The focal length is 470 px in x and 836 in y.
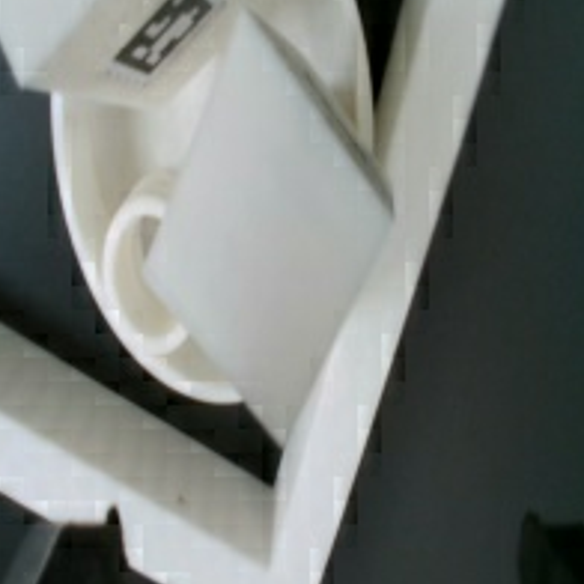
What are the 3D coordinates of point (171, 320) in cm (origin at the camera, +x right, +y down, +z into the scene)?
(-4.3, 0.6, 16.9)

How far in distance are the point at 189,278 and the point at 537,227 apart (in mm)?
152

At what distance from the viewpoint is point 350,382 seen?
16.6 centimetres

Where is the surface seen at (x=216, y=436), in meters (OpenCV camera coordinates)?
(-0.034, 0.036, 0.207)

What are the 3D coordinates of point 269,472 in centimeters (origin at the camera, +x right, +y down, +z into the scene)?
(-1.0, 4.6, 21.1)

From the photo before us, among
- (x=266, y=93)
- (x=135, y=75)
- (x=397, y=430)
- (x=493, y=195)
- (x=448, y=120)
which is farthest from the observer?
(x=397, y=430)

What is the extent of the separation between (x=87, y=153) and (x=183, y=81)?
0.149 feet

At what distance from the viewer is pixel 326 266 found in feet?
0.29

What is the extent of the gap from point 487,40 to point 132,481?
149 mm

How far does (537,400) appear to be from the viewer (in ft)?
0.67

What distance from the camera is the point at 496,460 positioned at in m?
0.21

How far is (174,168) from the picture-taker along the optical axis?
173 mm

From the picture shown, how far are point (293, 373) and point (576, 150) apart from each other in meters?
0.14

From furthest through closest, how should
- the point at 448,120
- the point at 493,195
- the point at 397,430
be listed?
the point at 397,430 → the point at 493,195 → the point at 448,120

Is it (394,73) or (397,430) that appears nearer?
(394,73)

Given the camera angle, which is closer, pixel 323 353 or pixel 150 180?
pixel 323 353

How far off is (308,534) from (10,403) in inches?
4.50

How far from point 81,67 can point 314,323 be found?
0.06m

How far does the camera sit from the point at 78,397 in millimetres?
191

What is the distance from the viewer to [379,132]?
16.2 cm

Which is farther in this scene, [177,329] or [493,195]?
[493,195]

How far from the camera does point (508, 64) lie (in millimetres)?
172

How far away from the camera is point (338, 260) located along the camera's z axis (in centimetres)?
8.9
